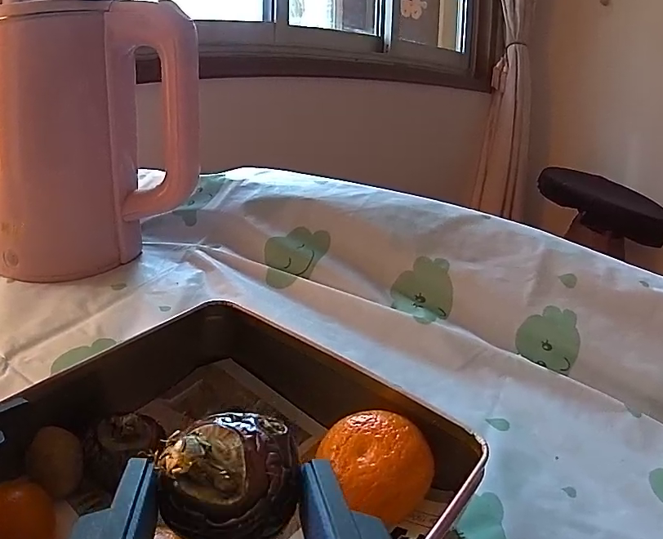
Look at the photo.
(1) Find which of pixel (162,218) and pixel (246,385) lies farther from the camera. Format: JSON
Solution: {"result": "pixel (162,218)"}
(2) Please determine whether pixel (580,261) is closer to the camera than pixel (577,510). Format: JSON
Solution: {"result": false}
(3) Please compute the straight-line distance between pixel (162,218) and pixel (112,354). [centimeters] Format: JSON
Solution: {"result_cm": 25.1}
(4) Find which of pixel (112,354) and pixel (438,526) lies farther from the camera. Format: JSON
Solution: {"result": "pixel (112,354)"}
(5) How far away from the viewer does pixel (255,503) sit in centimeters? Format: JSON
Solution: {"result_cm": 10.1}
